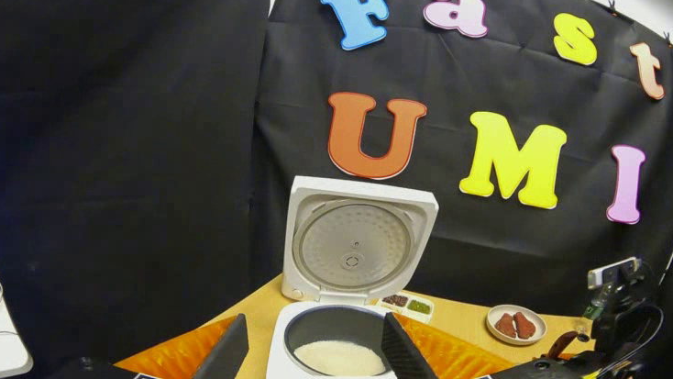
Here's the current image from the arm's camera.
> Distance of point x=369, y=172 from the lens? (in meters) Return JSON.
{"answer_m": 0.893}
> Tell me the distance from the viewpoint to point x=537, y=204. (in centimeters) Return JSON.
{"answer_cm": 73.8}
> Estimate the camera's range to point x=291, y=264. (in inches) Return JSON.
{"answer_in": 17.4}
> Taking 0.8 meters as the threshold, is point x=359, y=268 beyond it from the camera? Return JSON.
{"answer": false}
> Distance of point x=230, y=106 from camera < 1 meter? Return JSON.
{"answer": true}
